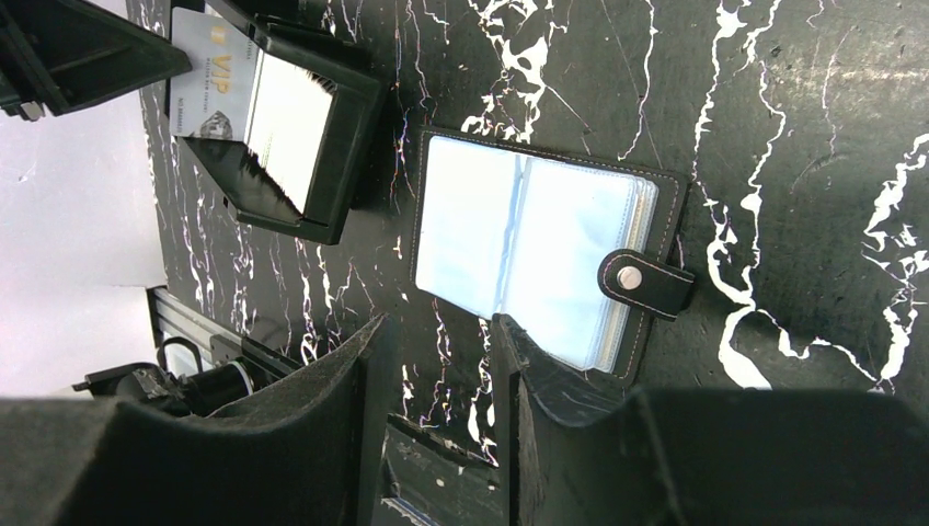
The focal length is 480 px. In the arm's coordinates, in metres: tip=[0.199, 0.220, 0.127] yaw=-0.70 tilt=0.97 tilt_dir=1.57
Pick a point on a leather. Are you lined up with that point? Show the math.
Leather: pixel (660, 296)
Going straight down, the gripper lands at: (593, 274)
Error right in the image ≈ 0.033 m
Error up in the image ≈ -0.004 m
Image right, in the arm's axes = (cos(yaw), sin(yaw)) = (cos(-0.70), sin(-0.70)) = (0.765, -0.644)
Image up, in the arm's axes = (-sin(yaw), cos(yaw)) = (0.644, 0.765)
Move = error right * image right + error up * image up = 0.033 * (0.765, -0.644) + (-0.004) * (0.644, 0.765) = (0.023, -0.024) m
Goal = tip + move = (0.199, 0.220) + (0.023, -0.024) = (0.222, 0.196) m
Distance to move = sqrt(0.023^2 + (-0.024)^2) = 0.033 m
Lined up (within 0.02 m)? 0.033 >= 0.02, so no
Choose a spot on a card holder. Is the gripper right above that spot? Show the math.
Card holder: pixel (530, 213)
Going straight down, the gripper lands at: (593, 274)
Error right in the image ≈ -0.037 m
Error up in the image ≈ 0.027 m
Image right, in the arm's axes = (cos(yaw), sin(yaw)) = (cos(-0.70), sin(-0.70)) = (0.765, -0.644)
Image up, in the arm's axes = (-sin(yaw), cos(yaw)) = (0.644, 0.765)
Move = error right * image right + error up * image up = -0.037 * (0.765, -0.644) + 0.027 * (0.644, 0.765) = (-0.011, 0.044) m
Goal = tip + move = (0.199, 0.220) + (-0.011, 0.044) = (0.188, 0.264) m
Distance to move = sqrt((-0.011)^2 + 0.044^2) = 0.045 m
Lined up (within 0.02 m)? 0.045 >= 0.02, so no
